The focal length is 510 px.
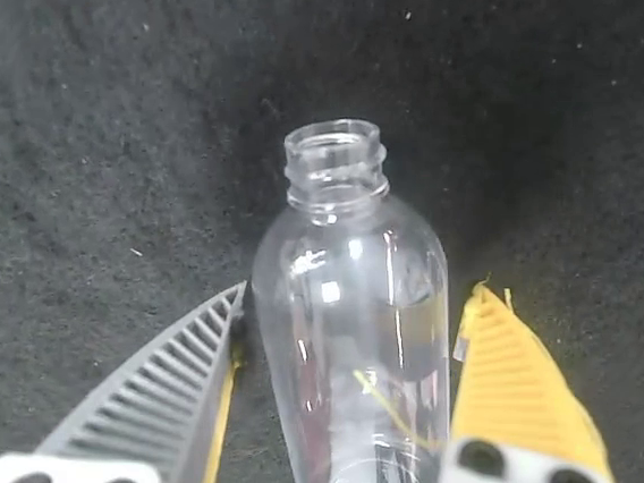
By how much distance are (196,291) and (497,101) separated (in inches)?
3.48

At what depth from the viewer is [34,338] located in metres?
0.14

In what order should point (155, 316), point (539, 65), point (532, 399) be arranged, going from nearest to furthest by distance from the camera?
point (532, 399), point (539, 65), point (155, 316)

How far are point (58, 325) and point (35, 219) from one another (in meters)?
0.03

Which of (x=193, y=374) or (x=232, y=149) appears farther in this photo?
(x=232, y=149)

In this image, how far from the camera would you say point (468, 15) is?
0.11 m

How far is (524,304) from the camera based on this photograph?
5.57 inches

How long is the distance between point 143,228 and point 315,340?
5.6 cm

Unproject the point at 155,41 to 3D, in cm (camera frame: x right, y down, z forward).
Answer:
(-3.6, -4.3, 10.9)

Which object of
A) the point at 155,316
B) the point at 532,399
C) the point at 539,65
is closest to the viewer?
the point at 532,399

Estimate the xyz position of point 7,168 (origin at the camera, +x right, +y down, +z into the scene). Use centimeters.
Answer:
(-7.5, -1.7, 12.1)

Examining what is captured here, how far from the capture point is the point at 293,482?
17.0 centimetres

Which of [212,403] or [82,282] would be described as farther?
[82,282]

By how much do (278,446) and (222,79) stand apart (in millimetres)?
112

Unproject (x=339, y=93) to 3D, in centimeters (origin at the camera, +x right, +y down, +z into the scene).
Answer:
(0.4, -3.3, 11.5)

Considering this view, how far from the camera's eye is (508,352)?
4.08 inches

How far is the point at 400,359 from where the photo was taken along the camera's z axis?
105 mm

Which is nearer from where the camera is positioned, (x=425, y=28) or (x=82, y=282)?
(x=425, y=28)

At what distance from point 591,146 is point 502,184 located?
0.02 metres

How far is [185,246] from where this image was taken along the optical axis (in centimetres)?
13.1

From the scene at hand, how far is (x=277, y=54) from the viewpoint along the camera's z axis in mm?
111

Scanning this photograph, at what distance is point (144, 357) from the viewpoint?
0.10 metres

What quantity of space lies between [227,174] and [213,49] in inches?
1.12
